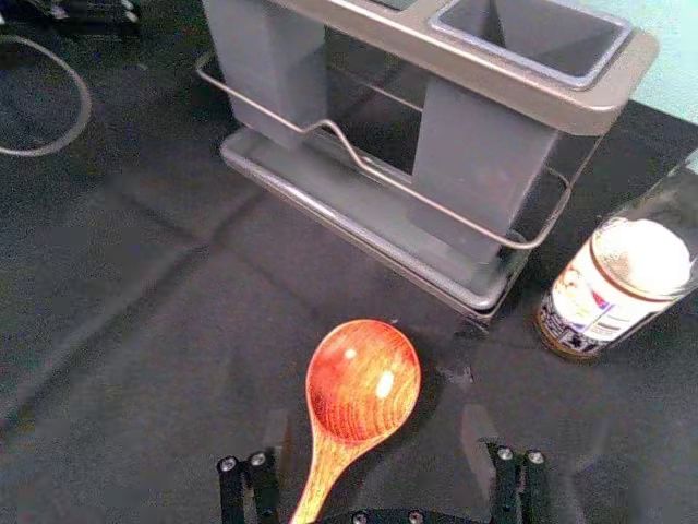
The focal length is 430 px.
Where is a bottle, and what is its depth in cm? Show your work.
Location: (634, 268)
Opposite edges: (602, 222), (666, 308)
Span in the image = sqrt((666 - 602)^2 + (308 - 222)^2) = 107 px
Physical span: about 4.7 cm
Distance = focal length * physical span / span in the image = 430 * 4.7 / 107 = 18.9 cm
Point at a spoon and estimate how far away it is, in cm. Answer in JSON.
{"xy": [364, 373], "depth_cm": 24.6}
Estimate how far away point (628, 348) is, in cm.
26.5
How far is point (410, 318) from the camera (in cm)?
27.6
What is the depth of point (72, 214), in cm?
31.8
